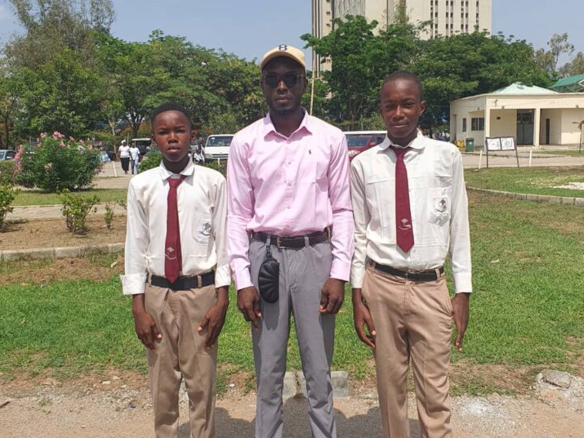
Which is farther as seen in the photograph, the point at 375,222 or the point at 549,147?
the point at 549,147

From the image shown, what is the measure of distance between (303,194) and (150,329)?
96 cm

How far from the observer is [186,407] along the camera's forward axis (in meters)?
3.67

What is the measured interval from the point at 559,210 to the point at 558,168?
36.3 ft

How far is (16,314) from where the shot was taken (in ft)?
17.2

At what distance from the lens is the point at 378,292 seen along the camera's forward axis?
267cm

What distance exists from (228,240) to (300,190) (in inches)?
16.0

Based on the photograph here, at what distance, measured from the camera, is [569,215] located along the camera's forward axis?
10.2 metres

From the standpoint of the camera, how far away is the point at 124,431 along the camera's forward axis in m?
3.35

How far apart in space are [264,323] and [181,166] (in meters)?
0.85

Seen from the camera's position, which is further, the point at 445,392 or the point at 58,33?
the point at 58,33

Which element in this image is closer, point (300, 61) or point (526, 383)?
point (300, 61)

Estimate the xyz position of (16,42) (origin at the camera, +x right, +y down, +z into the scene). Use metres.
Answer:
(-18.69, -11.95, 39.50)

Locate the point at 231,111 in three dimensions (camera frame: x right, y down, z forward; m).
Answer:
(-4.28, -7.61, 41.30)

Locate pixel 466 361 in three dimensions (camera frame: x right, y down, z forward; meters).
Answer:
(1.24, 1.01, 4.14)

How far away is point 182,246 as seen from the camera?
2.74 metres

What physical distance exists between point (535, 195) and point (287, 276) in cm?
1104

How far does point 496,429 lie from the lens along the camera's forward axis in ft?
10.8

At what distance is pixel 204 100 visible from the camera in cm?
3992

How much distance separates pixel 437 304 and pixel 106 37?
48.6 m

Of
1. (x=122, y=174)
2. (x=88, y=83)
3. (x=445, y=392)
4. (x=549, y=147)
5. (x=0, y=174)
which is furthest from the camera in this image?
(x=549, y=147)

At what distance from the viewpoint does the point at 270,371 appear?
2638 millimetres

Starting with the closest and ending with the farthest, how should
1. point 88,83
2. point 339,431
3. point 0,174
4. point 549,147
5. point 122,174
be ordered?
1. point 339,431
2. point 0,174
3. point 122,174
4. point 88,83
5. point 549,147
